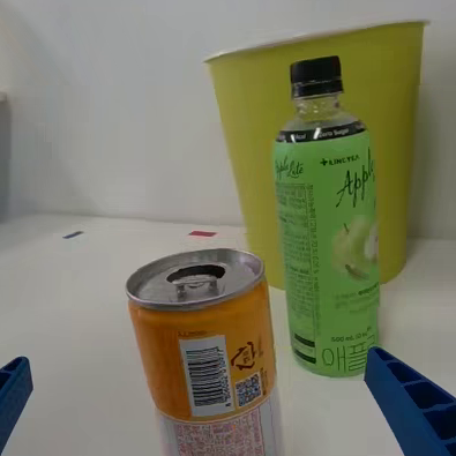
**Question:** Before the grasp: does the black cap at <324, 75> fit within a 2in grip aperture? Answer yes or no.
**Answer:** Yes

**Question:** How wide is the bottle at <324, 178>, so I know how far to open the claw? Reply in plain English.
**Answer:** 2.3in wide.

**Question:** Give me a length estimate for the black cap at <324, 75>. Reply in plain English.
**Answer:** I'd put the black cap at <324, 75> at 1.1in.

**Question:** Say the depth of the can at <206, 339>. Reply in plain English.
**Answer:** Depth: 5.8in.

**Question:** Let me know the length of the bottle at <324, 178>. Reply in plain English.
**Answer:** I make the bottle at <324, 178> about 8.0in.

**Question:** Estimate the distance from the camera to the black cap at <324, 75>. Reply in plain English.
**Answer:** Maybe 10.4in.

